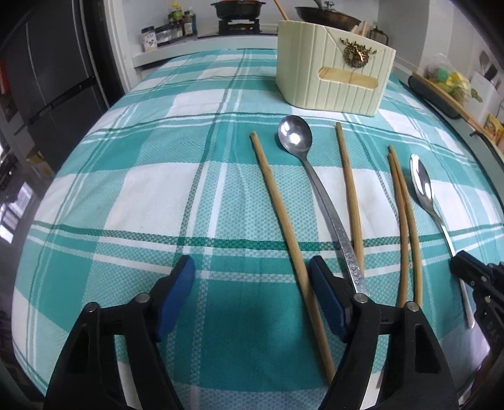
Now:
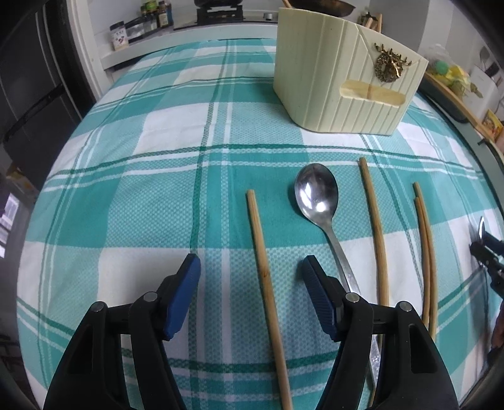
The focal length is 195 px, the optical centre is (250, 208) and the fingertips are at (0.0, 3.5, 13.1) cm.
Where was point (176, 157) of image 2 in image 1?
[197, 118]
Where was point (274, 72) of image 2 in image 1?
[276, 69]
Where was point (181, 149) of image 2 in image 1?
[202, 114]
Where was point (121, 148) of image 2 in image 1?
[154, 114]
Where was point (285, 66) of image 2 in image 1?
[281, 62]
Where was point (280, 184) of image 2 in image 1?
[270, 133]
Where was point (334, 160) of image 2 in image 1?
[314, 123]
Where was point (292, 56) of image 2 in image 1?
[285, 54]
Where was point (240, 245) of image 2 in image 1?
[236, 161]
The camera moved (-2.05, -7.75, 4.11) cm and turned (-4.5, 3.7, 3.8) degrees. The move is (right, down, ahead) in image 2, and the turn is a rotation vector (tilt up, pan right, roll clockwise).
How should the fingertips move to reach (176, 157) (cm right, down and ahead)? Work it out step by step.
Same point in image 1: (197, 118)
Lens distortion: too large to triangulate
Depth: about 16.2 cm
Right of the camera: about -6.6 cm
Down from the camera: about -4.6 cm
Offset = (right, down, depth) - fingertips = (-6.6, -4.6, 16.2) - (0.0, 3.5, 13.1) = (-6.6, -8.1, 3.1) cm
Is that point where the fingertips would close? no
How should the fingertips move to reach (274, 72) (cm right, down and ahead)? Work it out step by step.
Same point in image 1: (276, 69)
Lens distortion: too large to triangulate
Depth: about 20.4 cm
Right of the camera: about 3.1 cm
Down from the camera: about -17.5 cm
Offset = (right, down, depth) - fingertips = (3.1, -17.5, 20.4) - (0.0, 3.5, 13.1) = (3.1, -21.0, 7.3) cm
Is that point where the fingertips would close? no
